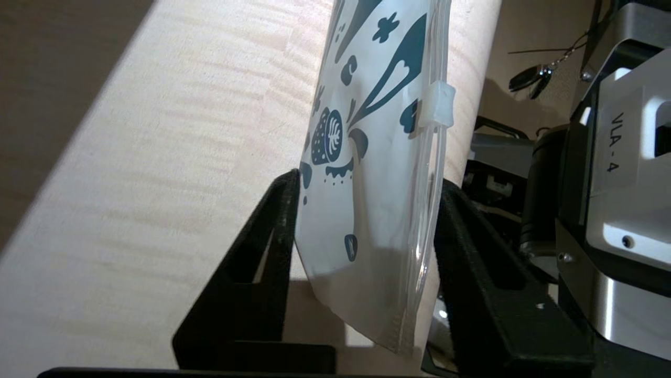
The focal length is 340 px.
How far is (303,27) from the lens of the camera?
0.201 metres

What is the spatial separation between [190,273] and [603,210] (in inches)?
13.70

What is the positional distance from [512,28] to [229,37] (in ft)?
3.974

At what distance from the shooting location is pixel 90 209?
6.28 inches

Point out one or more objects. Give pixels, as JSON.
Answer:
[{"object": "clear slider", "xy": [437, 105]}, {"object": "bag", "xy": [367, 183]}]

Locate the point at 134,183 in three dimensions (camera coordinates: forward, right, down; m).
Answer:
(0.165, -0.098, -0.005)

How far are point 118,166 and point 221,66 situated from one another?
0.074 meters

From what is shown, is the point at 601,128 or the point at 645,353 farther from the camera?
the point at 601,128

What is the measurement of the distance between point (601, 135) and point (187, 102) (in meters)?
0.381

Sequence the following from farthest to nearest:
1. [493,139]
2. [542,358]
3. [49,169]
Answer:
[493,139], [49,169], [542,358]

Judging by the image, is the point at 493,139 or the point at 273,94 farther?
the point at 493,139

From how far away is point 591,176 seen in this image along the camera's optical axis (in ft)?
1.105

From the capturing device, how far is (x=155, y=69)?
18.2 centimetres

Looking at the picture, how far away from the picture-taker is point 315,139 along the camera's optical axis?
0.535 ft

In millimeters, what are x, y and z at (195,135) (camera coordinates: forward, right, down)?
(176, -73, -29)

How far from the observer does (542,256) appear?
41.1cm

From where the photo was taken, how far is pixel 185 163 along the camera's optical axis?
0.171m

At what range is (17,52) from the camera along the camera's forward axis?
174mm
